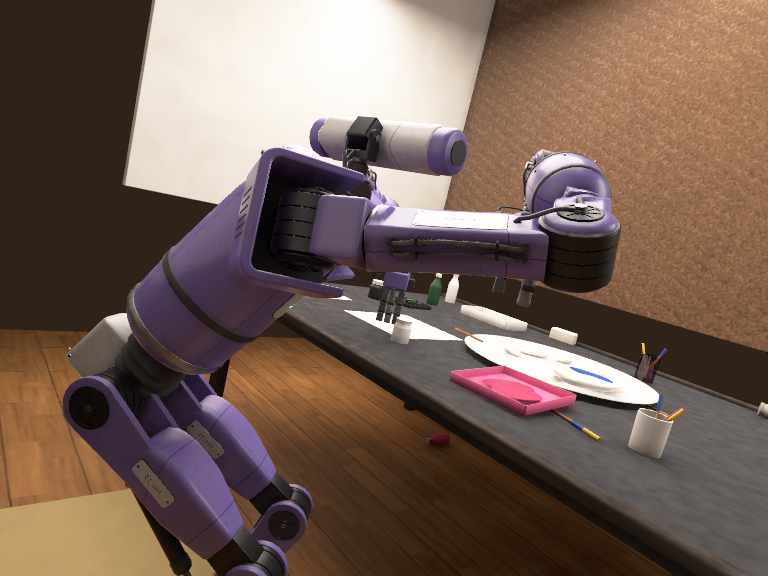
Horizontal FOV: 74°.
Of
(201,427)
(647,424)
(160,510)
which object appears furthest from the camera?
(647,424)

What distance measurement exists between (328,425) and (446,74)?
2.355m

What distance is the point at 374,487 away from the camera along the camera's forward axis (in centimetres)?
219.4

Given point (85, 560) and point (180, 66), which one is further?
point (180, 66)

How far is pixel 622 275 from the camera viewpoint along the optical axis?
8.729ft

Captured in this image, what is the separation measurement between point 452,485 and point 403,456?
0.964 ft

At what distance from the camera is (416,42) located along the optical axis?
10.373 ft

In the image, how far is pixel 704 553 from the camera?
75.6cm

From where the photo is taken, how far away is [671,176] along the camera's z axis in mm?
2523

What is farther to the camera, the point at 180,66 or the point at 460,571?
the point at 180,66

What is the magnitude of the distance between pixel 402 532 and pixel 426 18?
9.463ft

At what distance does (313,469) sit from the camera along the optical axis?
7.295 ft

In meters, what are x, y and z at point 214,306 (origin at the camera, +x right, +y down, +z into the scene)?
(-0.286, 0.031, 0.859)

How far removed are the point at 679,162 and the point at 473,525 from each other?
6.453 ft

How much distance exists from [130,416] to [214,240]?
13.15 inches

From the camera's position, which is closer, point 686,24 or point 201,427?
point 201,427

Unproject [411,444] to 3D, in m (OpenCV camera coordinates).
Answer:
(0.146, 0.834, 2.713)

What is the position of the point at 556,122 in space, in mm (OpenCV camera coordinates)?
(1028, -987, 3037)

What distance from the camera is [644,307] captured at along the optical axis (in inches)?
100.91

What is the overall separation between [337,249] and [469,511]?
1.867 metres

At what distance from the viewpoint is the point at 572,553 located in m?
2.050

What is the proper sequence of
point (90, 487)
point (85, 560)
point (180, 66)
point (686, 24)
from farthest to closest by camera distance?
point (686, 24) → point (180, 66) → point (90, 487) → point (85, 560)

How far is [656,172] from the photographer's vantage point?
8.459 ft
